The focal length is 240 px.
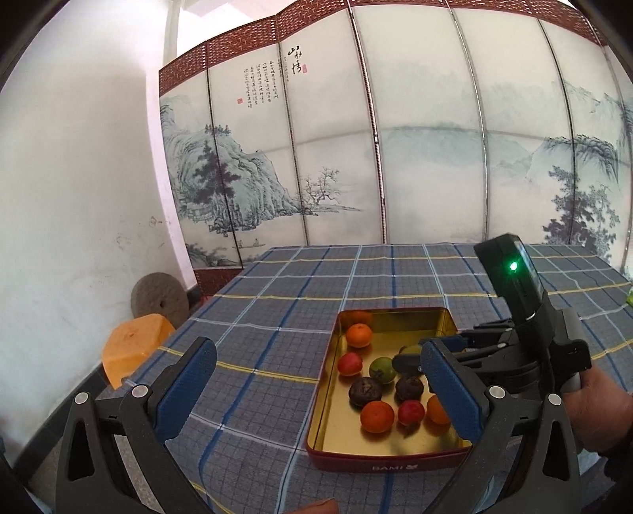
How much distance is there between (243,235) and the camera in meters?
1.505

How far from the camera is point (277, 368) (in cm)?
34.2

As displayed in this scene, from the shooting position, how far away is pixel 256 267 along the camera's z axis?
29.02 inches

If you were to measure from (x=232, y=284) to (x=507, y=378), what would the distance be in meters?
0.647

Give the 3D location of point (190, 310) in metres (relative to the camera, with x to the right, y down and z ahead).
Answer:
(-1.004, 0.341, 1.716)

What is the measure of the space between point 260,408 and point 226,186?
1395 mm

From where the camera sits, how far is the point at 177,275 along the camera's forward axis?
5.553 ft

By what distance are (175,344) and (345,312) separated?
343 millimetres

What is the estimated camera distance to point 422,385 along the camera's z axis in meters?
0.251

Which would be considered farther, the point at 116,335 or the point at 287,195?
the point at 287,195

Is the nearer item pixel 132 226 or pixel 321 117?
pixel 321 117

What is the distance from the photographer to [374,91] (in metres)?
0.819

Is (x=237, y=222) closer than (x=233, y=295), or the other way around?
(x=233, y=295)

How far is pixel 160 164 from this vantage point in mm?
1397

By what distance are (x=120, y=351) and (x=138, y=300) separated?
30.56 inches

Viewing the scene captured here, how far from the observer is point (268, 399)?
28.7 cm

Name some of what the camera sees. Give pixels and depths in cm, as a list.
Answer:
- tablecloth (276, 300): 53.4 cm
- painted folding screen (395, 138): 88.5 cm
- orange stool (132, 348): 63.8 cm
- gold-lined red tin (390, 460): 15.3 cm
- round stone (160, 295): 141.9 cm

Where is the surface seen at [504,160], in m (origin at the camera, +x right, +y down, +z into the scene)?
(0.815, -0.466, 0.747)
